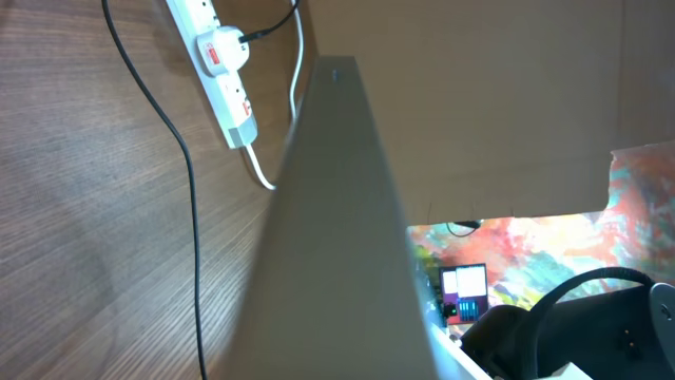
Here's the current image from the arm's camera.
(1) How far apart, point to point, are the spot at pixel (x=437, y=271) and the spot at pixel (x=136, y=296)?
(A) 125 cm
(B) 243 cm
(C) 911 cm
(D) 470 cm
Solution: (B)
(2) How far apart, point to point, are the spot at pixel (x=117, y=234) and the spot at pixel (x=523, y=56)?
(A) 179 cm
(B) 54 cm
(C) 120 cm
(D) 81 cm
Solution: (D)
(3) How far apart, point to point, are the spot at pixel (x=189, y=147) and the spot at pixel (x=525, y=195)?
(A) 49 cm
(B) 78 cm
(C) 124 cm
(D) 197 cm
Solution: (B)
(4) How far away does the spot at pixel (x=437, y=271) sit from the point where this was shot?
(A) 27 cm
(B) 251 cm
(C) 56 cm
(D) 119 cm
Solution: (B)
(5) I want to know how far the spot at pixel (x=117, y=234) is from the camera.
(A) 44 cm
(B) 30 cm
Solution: (B)
